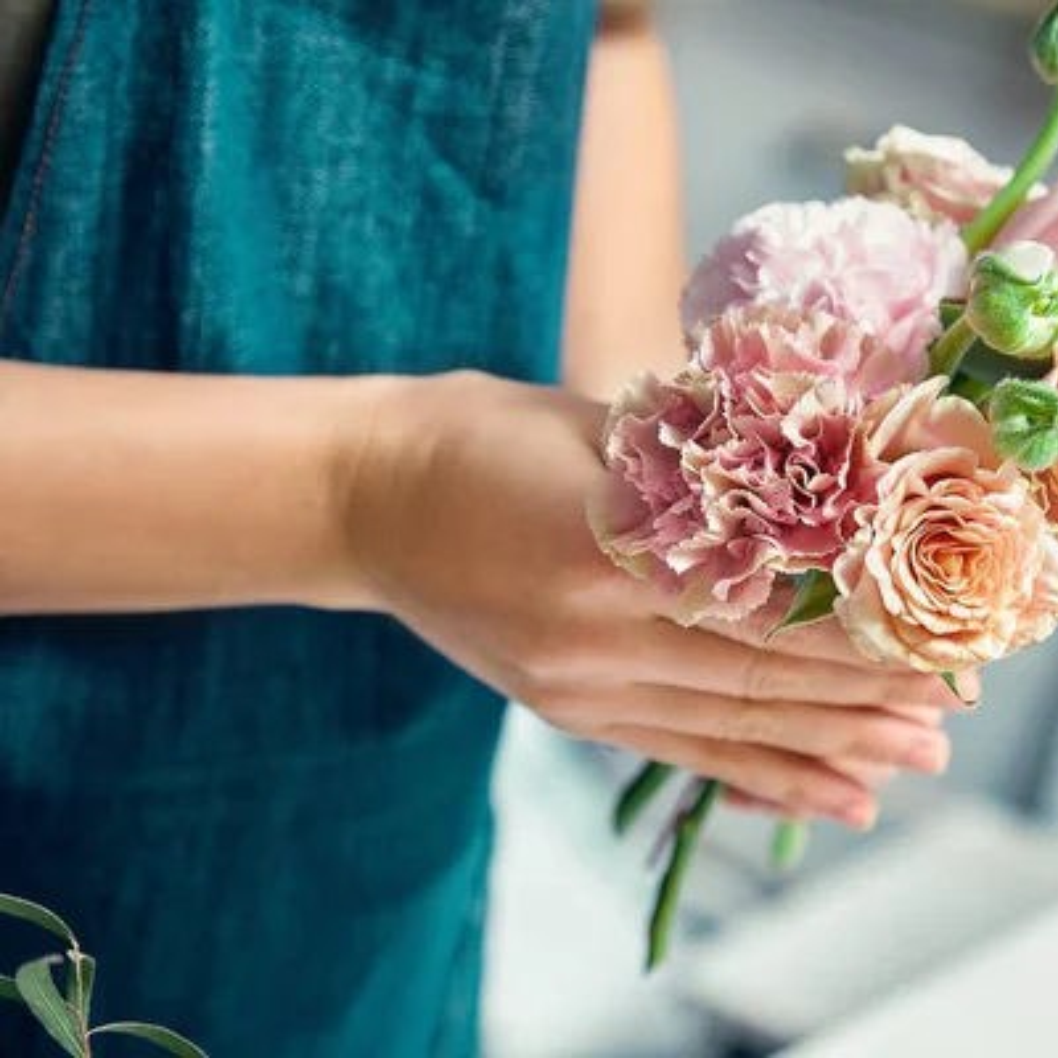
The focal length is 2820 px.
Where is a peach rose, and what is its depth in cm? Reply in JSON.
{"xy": [948, 546], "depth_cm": 59.7}
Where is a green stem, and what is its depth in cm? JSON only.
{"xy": [678, 871], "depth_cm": 77.6}
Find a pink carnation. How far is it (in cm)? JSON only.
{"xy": [837, 268], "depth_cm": 64.2}
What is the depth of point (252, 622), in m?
0.79
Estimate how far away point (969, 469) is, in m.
0.61
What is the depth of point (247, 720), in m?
0.79
